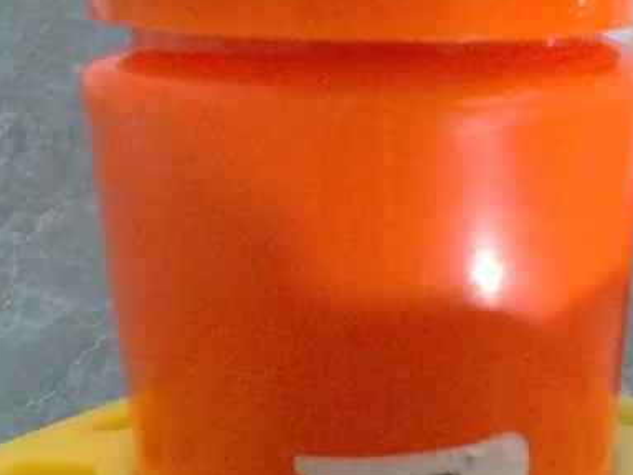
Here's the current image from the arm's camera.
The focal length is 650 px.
Estimate depth: the point at <215, 328>. I need it in centimeters. Just the number.
=> 5.1
Compute the norm of the vector from the point at <407, 133> to the point at <68, 91>. I need it in centimeters. Just the number.
=> 44.5
Estimate how far from the lens the point at <70, 369> is. I need it in centimeters. Just the number.
=> 32.3
